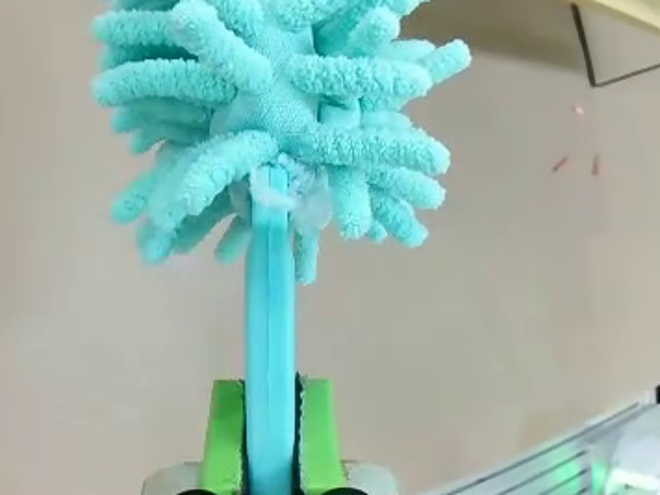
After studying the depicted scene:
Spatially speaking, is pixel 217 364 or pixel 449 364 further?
pixel 449 364

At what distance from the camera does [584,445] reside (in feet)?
3.053

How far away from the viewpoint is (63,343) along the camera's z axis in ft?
1.278

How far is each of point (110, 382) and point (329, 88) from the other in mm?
341

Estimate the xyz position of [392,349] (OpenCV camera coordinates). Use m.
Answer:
(0.051, 0.082, 0.542)

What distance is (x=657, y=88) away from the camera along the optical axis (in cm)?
90.4

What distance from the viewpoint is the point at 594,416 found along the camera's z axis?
2.324ft

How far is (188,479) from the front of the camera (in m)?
0.118

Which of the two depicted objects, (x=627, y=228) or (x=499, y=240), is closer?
(x=499, y=240)

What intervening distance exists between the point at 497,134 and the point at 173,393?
1.343 ft

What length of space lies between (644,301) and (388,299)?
0.438m

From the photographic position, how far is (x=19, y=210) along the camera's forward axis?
382 mm

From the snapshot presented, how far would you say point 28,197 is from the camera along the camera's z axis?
1.268 ft

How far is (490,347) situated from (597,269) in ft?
0.701

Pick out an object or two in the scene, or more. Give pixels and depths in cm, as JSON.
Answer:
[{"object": "teal fluffy duster", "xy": [264, 23], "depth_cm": 11.1}]

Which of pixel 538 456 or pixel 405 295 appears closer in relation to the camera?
pixel 405 295

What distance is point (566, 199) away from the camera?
2.338 ft

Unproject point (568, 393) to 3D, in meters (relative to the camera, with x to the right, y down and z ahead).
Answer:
(0.257, 0.154, 0.681)
